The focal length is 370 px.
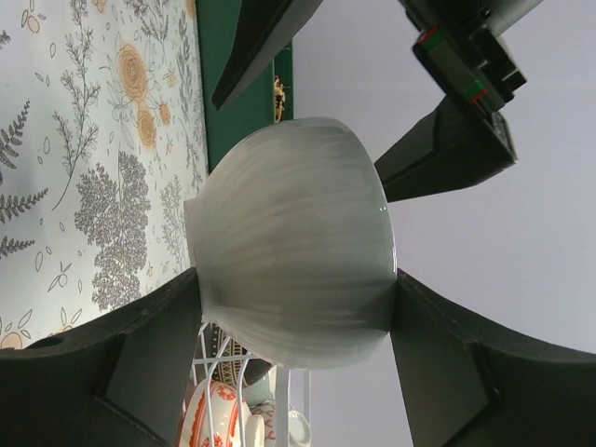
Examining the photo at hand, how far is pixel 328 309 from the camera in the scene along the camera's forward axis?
124 millimetres

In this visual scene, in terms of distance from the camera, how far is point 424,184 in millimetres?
156

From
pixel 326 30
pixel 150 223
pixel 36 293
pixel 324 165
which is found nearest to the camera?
pixel 324 165

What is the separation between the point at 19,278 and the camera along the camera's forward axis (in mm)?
172

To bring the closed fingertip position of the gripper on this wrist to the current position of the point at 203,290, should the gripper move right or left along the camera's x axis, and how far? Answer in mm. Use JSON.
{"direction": "left", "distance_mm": 35}

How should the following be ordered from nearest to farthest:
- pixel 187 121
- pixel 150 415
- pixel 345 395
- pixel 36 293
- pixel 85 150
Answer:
pixel 150 415, pixel 36 293, pixel 85 150, pixel 187 121, pixel 345 395

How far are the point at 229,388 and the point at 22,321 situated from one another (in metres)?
0.234

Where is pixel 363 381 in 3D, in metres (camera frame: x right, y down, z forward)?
(0.136, 0.321, 0.761)

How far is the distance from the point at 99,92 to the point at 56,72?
0.122 ft

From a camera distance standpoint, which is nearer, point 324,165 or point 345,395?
point 324,165

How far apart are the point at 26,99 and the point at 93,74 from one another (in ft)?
0.195

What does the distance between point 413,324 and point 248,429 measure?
302 mm

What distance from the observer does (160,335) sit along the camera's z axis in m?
0.100

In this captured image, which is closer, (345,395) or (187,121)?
(187,121)

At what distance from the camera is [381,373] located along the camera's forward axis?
2.474 ft

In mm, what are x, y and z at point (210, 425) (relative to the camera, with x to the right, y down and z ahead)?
(-78, 177, 326)

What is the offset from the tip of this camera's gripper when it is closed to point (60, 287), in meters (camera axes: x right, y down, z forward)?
(-0.129, 0.014, 0.049)

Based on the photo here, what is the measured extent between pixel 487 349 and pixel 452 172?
97mm

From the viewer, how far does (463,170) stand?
0.482 feet

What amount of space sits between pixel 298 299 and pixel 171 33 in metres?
0.315

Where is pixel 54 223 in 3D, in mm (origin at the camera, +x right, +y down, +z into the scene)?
(-131, -2, 194)

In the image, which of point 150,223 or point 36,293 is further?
point 150,223

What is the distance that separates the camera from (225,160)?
15.1cm

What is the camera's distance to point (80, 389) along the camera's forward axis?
0.064 m

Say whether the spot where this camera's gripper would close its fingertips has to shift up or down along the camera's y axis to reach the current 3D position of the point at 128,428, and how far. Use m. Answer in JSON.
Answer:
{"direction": "down", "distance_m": 0.026}

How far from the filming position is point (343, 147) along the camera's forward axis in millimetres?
132

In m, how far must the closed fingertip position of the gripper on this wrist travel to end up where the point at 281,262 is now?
0.027
